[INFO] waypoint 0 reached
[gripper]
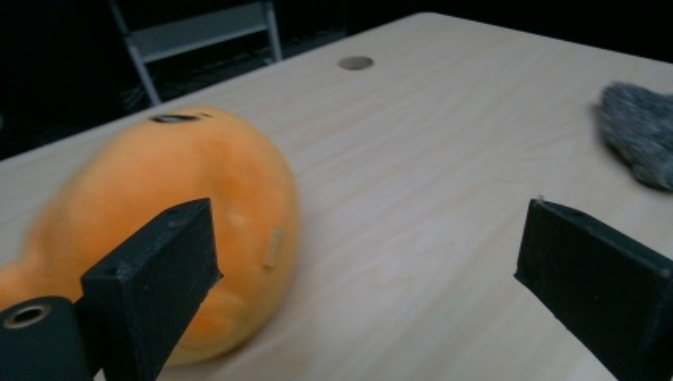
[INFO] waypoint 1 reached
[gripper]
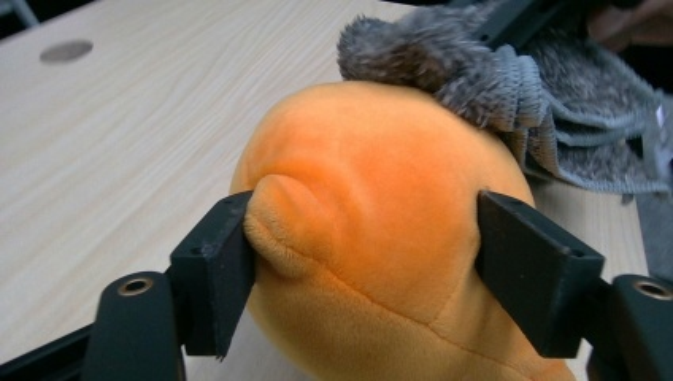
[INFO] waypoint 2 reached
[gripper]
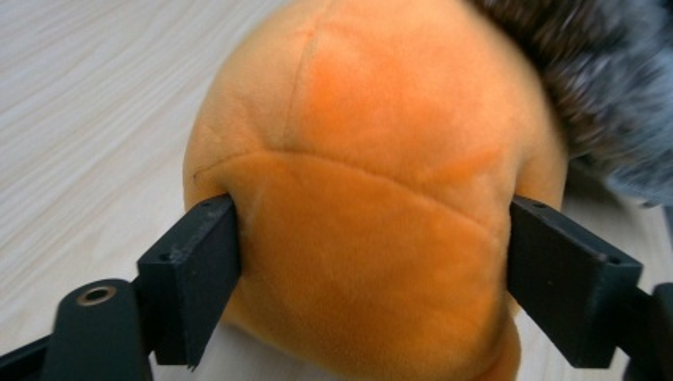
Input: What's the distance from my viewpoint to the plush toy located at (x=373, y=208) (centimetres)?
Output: 7.6 cm
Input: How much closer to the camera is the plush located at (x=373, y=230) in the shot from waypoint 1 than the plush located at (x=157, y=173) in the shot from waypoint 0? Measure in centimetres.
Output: 7.2 cm
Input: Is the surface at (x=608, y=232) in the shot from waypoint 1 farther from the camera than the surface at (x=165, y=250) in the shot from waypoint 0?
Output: yes
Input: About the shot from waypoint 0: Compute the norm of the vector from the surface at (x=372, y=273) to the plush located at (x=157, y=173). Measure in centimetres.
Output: 13.7 cm
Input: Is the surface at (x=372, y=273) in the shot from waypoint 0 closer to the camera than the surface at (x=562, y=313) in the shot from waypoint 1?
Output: no
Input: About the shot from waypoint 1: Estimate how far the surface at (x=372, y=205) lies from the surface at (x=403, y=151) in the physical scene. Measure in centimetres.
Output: 1.7 cm
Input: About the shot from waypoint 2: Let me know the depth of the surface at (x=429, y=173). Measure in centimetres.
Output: 7.5 cm
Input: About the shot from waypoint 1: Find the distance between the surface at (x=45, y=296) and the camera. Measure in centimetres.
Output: 17.9 cm
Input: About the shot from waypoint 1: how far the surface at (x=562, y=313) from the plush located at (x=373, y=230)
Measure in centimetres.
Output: 4.0 cm
